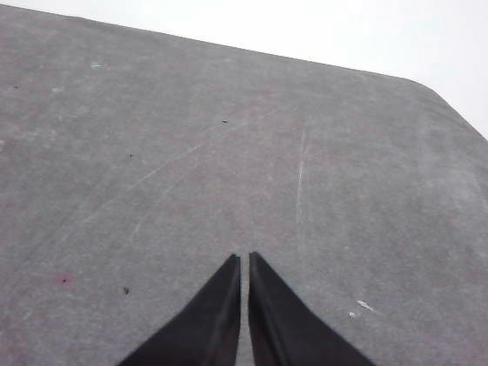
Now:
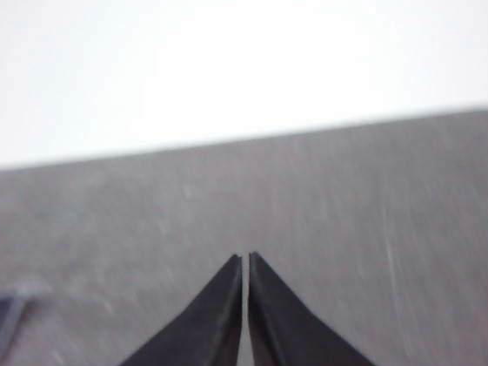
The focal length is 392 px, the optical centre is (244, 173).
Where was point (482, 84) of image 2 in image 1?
[417, 55]
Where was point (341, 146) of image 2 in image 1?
[275, 72]
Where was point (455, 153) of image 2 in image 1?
[379, 106]
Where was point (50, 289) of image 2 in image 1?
out of view
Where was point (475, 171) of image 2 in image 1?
[394, 124]
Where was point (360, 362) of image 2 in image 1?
on the gripper
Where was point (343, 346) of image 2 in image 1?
on the gripper
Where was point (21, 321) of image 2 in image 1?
out of view
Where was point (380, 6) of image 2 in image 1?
out of view
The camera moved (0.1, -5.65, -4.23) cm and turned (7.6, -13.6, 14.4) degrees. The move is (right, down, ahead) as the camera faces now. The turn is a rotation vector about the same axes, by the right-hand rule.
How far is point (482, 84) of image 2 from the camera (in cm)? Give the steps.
Match in image 1: (417, 55)
Lens distortion: small
Without the rotation = (417, 55) rotated by (-7.6, 13.6, -14.4) degrees = (498, 43)
Parallax in y = 43 - 84 = -41 px
Pixels from centre = 43 - 173 = -130 px
Depth = (focal length * move down - pixels from centre * move ahead) / parallax = (392 * (-5.65) - (-130) * (-4.23)) / (-41) = (-2214.8 - 549.9) / (-41) = -2764.7 / (-41) = 67.4 cm
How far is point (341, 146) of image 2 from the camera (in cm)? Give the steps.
Match in image 1: (275, 72)
Lens distortion: small
Without the rotation = (275, 72) rotated by (-7.6, 13.6, -14.4) degrees = (349, 106)
Parallax in y = 106 - 146 = -40 px
Pixels from centre = 106 - 173 = -67 px
Depth = (focal length * move down - pixels from centre * move ahead) / parallax = (392 * (-5.65) - (-67) * (-4.23)) / (-40) = (-2214.8 - 283.41) / (-40) = -2498.21 / (-40) = 62.5 cm
